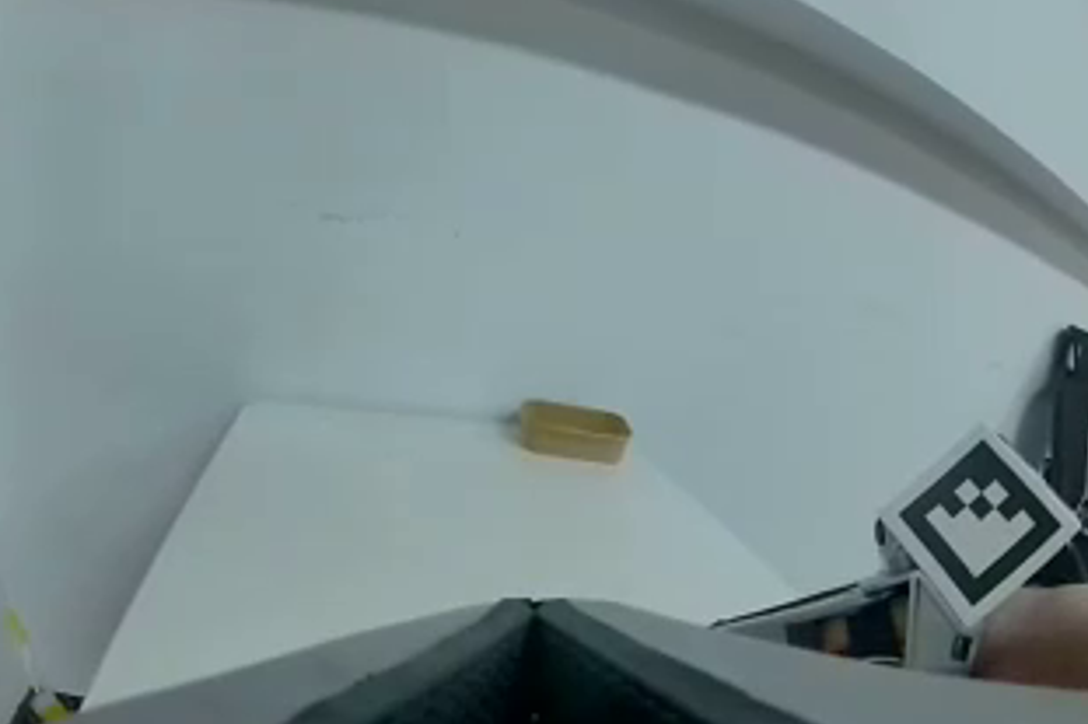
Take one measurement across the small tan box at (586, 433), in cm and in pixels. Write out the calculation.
Real size ~ 16.1 cm
Opposite edges: (521, 424), (628, 440)
Size in the image = sqrt((628 - 521)**2 + (440 - 424)**2) = 108 px
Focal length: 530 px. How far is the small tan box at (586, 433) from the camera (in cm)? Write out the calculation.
Depth = focal length * real size / size in the image = 530 * 16.1 / 108 = 79.0 cm
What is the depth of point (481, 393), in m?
0.840
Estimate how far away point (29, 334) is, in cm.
63.1
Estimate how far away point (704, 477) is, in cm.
100.1
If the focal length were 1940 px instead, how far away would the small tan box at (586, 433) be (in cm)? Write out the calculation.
Depth = focal length * real size / size in the image = 1940 * 16.1 / 108 = 289.2 cm
